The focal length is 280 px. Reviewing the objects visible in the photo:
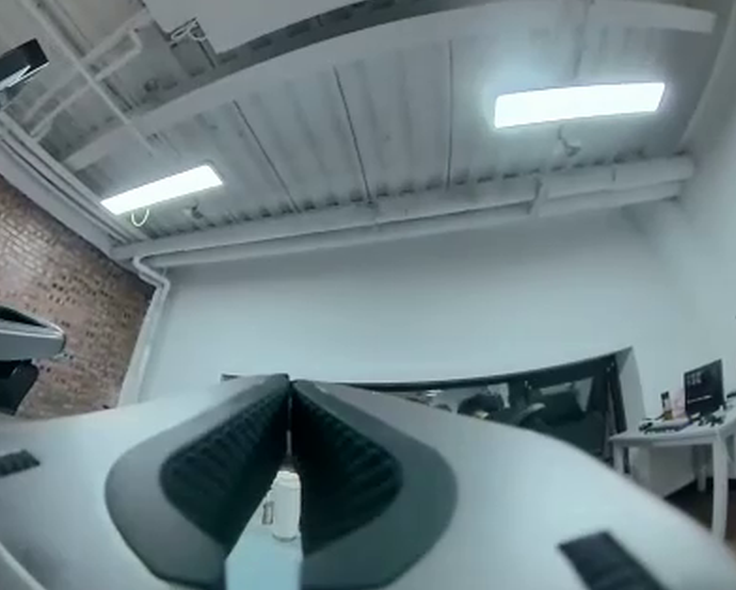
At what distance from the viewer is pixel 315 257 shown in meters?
2.509

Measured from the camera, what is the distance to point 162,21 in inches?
24.74

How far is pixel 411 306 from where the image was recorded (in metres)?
2.231

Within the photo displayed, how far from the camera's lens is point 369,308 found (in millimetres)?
2275

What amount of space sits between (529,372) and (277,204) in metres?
2.314

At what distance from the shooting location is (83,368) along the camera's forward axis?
1.766m

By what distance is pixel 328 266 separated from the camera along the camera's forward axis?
8.046 ft

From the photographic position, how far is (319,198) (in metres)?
2.286

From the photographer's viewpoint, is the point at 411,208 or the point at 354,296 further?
the point at 354,296

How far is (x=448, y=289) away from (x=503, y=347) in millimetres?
564

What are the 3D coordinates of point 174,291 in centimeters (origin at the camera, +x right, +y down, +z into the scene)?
(-203.2, 4.4, 259.0)

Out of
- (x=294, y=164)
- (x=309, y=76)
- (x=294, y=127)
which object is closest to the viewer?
(x=309, y=76)

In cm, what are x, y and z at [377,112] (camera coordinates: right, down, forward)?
(10.9, -111.9, 156.0)

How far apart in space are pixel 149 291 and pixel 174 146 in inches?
73.00

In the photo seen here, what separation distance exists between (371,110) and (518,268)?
157.9cm

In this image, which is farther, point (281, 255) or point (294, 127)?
point (281, 255)

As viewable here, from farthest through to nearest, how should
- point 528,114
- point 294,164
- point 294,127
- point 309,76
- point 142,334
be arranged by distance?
point 142,334 > point 294,164 > point 294,127 > point 309,76 > point 528,114

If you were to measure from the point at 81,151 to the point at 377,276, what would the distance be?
97.49 inches

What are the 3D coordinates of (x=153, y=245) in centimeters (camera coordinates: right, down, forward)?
(-191.3, -36.7, 205.8)

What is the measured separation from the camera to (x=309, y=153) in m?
1.810

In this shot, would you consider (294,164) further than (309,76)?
Yes

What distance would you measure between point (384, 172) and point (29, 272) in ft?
9.760

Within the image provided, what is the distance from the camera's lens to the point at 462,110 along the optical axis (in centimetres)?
158.8
